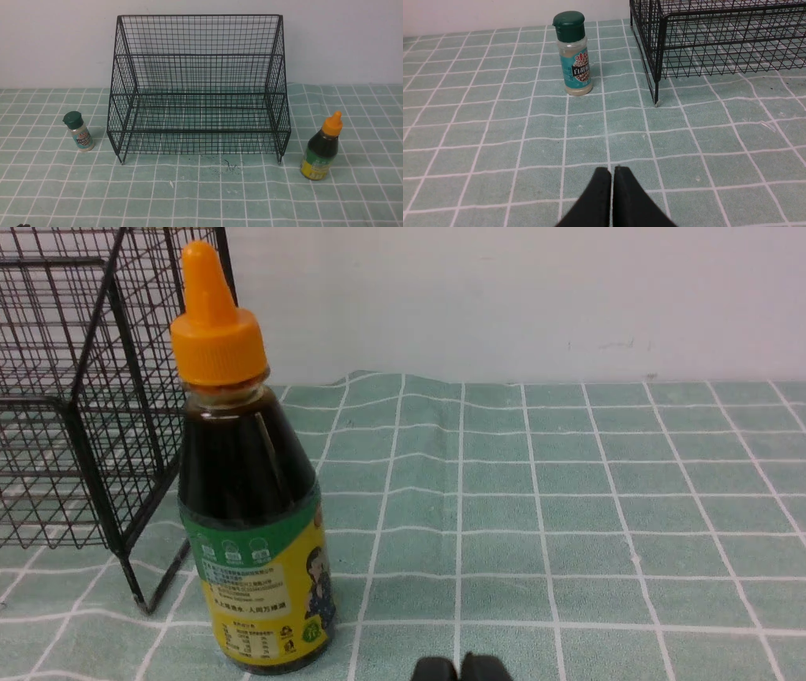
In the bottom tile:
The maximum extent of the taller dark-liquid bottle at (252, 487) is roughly 16.8 cm.
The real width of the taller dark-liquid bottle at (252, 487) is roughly 4.6 cm.
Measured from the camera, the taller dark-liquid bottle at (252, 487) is 26.8 cm away.
